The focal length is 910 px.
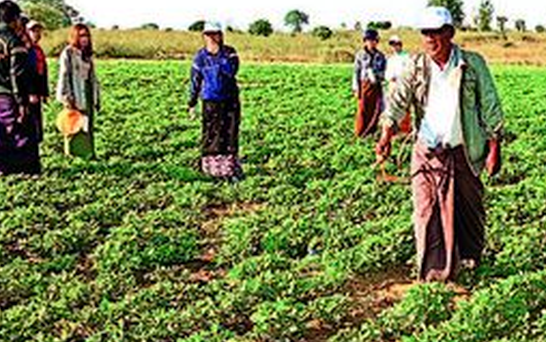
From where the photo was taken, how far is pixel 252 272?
7511mm

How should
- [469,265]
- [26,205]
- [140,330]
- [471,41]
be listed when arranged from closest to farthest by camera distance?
[140,330]
[469,265]
[26,205]
[471,41]

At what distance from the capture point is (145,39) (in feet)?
175

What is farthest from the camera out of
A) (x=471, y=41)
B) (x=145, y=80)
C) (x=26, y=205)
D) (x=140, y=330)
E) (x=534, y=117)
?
(x=471, y=41)

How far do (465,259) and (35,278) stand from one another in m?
3.31

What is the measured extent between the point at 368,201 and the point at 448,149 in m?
3.35

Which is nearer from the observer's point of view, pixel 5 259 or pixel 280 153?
pixel 5 259

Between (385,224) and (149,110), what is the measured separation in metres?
10.7

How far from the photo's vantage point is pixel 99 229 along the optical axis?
8.92 metres

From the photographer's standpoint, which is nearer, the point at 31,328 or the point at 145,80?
the point at 31,328

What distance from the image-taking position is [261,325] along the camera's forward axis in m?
6.04

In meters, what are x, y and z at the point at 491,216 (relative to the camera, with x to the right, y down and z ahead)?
(2.26, 0.47, 9.30)

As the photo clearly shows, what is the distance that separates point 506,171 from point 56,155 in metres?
6.12

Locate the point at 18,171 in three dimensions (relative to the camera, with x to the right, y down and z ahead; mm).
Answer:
(-2882, 10, 10971)

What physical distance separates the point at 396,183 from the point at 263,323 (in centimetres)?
535

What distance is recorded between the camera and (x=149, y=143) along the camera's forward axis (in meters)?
14.5

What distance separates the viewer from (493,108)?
22.4 feet

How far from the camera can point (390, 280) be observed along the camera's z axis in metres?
7.42

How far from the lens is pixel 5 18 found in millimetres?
10003

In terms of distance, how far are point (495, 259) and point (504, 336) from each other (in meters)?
1.76

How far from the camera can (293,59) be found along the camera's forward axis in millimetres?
48973

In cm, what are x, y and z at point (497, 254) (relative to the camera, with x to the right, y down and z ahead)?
(193, 72, 770)

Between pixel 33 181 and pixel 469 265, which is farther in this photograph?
pixel 33 181
